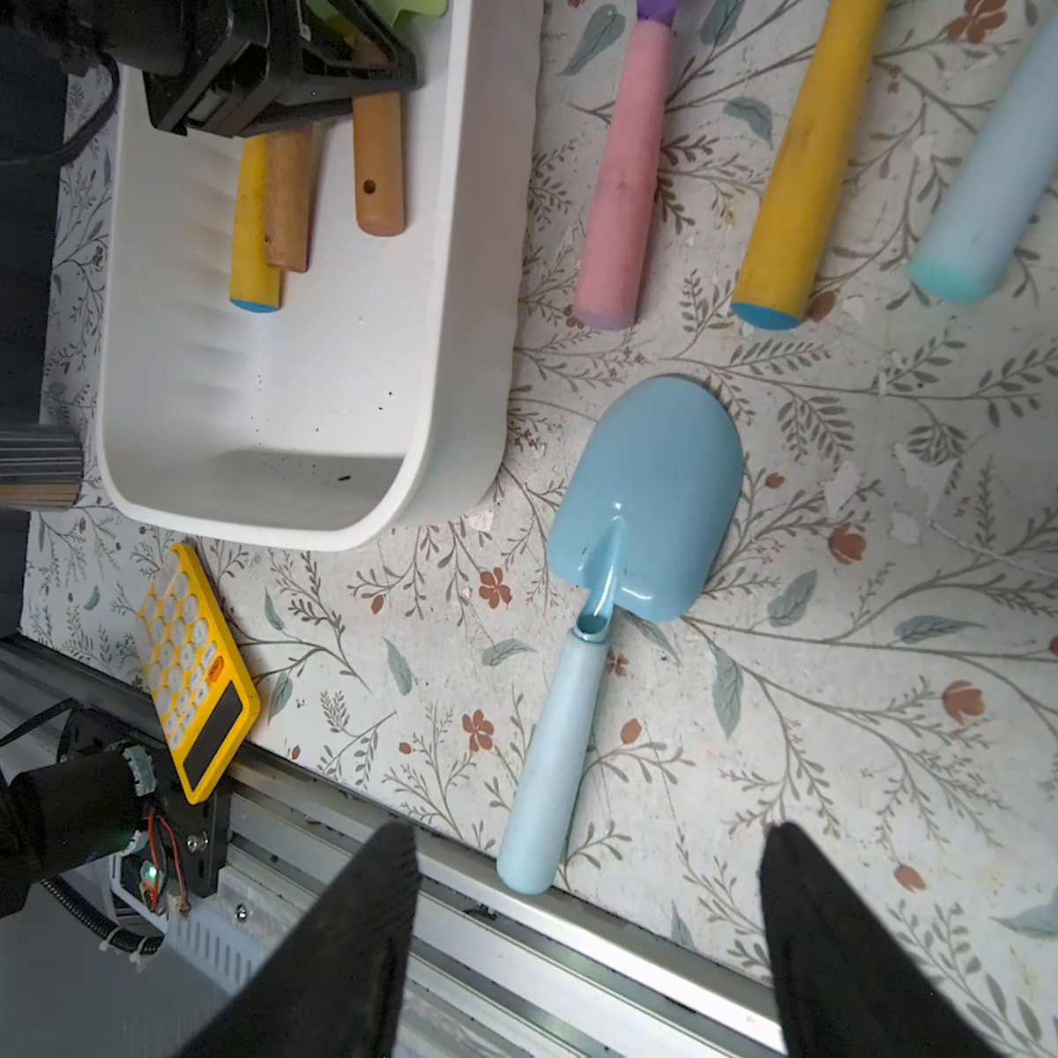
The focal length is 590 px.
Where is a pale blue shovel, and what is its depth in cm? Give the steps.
Location: (659, 479)
Endpoints: (498, 864), (699, 386)
Size in the image = sqrt((699 - 498)^2 + (864 - 386)^2) = 519 px
Physical size: about 19.7 cm
Depth = focal length * physical size / size in the image = 590 * 19.7 / 519 = 22.4 cm
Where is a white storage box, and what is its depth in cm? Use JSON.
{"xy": [306, 424], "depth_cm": 34.2}
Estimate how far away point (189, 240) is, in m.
0.346
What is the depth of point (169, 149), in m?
0.335
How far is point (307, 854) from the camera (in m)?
0.335
